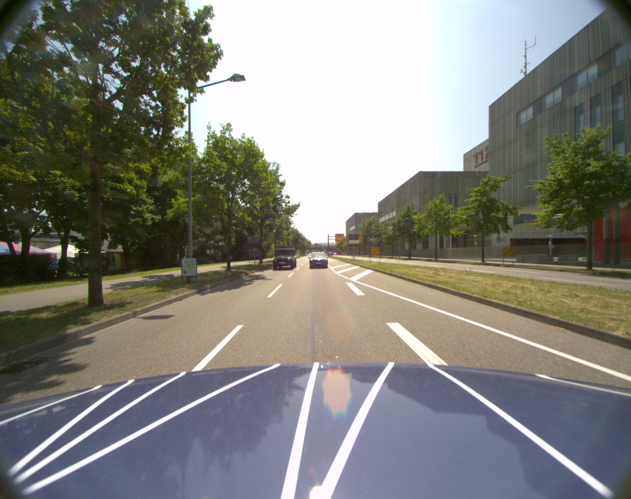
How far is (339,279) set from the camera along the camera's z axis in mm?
12884

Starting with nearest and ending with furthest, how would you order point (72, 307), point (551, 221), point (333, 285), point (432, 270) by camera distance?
point (72, 307), point (333, 285), point (432, 270), point (551, 221)

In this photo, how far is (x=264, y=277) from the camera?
14.8m

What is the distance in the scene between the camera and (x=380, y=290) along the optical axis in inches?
362

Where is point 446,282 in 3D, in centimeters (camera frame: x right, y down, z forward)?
(566, 134, 969)

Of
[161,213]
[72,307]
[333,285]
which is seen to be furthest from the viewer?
[161,213]

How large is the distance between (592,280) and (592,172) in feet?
23.5

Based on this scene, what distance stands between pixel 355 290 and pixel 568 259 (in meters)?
28.3

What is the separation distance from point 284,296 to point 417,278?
674cm

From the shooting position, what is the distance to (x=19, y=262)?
1415 centimetres

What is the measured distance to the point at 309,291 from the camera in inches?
364

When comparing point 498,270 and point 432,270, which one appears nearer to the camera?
point 432,270

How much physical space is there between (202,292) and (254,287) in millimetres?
2297

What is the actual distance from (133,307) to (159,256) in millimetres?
19940

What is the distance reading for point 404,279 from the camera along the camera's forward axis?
11224 millimetres

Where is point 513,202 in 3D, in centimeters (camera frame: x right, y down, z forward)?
(2635, -667, 2967)

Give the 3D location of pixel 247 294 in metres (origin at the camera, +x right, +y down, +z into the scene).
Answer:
(-2.84, 1.75, 9.06)

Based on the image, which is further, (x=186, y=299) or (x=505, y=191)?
(x=505, y=191)

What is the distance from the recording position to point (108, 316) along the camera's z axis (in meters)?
5.70

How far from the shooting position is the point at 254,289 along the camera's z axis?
33.1ft

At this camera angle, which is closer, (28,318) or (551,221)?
(28,318)

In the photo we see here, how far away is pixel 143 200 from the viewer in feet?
56.5

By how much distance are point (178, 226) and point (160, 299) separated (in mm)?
18466
